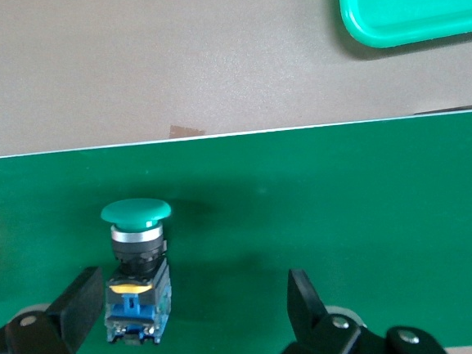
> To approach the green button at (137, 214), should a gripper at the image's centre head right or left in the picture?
left
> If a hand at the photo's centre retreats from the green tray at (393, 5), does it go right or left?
left
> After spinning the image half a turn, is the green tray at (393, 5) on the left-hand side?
yes
